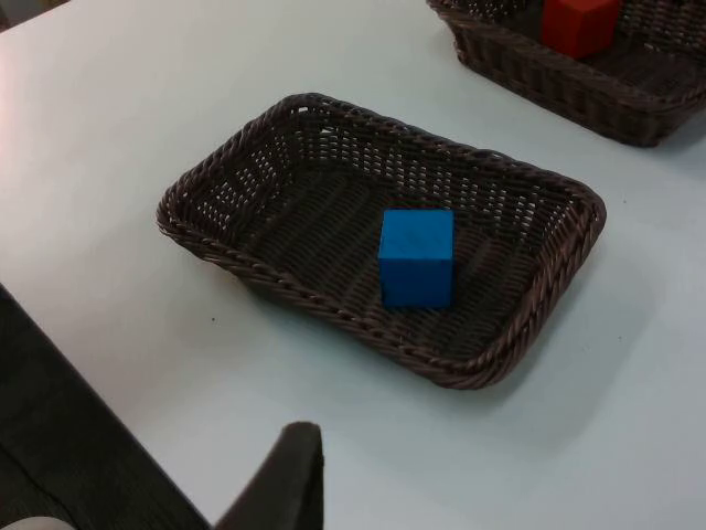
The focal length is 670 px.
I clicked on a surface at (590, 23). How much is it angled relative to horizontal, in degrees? 90°
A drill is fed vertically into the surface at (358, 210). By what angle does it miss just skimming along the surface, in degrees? 88°
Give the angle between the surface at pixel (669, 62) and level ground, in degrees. 1°
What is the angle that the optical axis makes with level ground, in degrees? 47°
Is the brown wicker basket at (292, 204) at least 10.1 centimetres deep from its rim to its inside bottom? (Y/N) N
